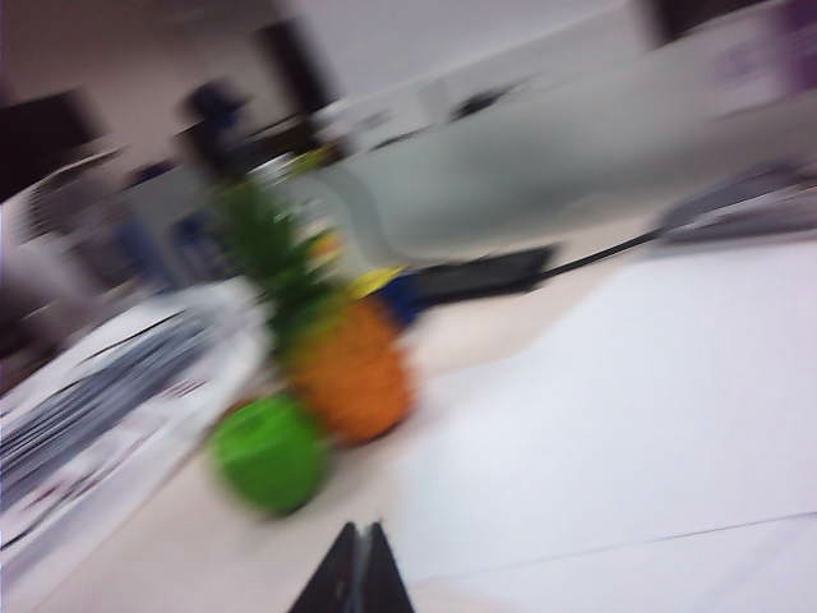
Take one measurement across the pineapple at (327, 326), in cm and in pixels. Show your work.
Real size: about 20.8 cm
Edges: (248, 181), (384, 430)
Apparent size = sqrt((384 - 248)^2 + (430 - 181)^2) = 284 px
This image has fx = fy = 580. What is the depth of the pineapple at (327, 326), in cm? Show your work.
Depth = focal length * real size / apparent size = 580 * 20.8 / 284 = 42.5 cm
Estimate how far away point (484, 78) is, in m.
0.798
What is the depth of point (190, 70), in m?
4.681
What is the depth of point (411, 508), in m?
0.370
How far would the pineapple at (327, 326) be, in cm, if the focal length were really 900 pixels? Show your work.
Depth = focal length * real size / apparent size = 900 * 20.8 / 284 = 65.9 cm
